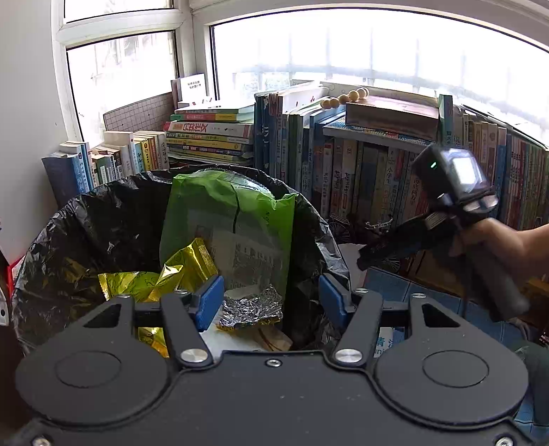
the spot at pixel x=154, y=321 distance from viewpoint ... 8.6 cm
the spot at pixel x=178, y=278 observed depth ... 28.4 cm
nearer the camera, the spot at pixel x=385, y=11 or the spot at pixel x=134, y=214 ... the spot at pixel x=134, y=214
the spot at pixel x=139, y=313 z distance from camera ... 8.4 cm
